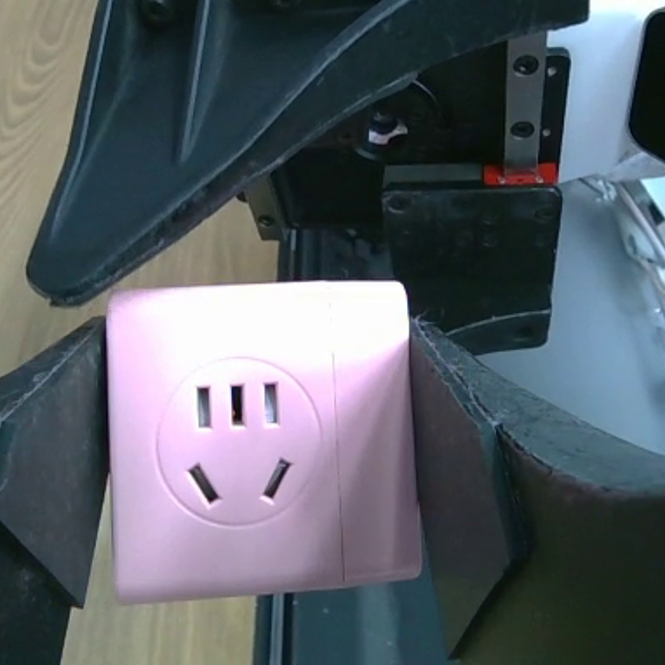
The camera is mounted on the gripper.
The pink cube socket has a width of 56 mm.
The camera sees the pink cube socket at a depth of 128 mm.
